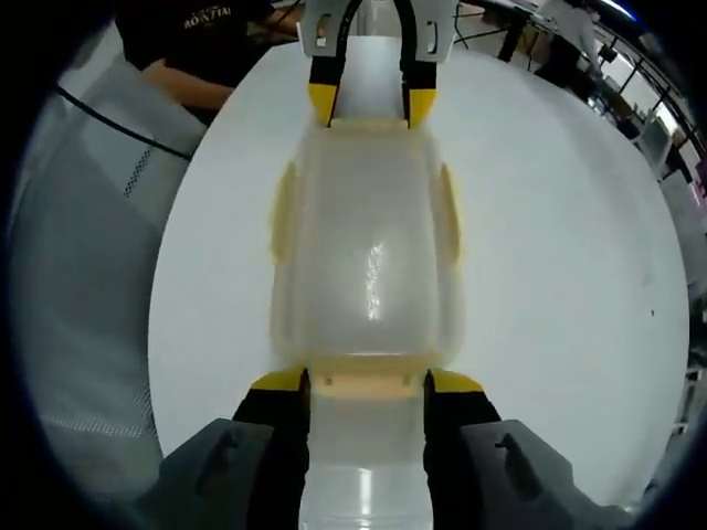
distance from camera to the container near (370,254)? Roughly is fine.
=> Around 5 inches
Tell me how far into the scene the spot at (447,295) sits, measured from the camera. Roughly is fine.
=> Around 5 inches
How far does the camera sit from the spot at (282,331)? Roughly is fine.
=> Around 5 inches
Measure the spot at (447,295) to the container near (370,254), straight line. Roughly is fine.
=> Around 2 inches
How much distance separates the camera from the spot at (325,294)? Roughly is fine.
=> Around 5 inches
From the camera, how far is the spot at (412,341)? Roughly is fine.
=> Around 5 inches
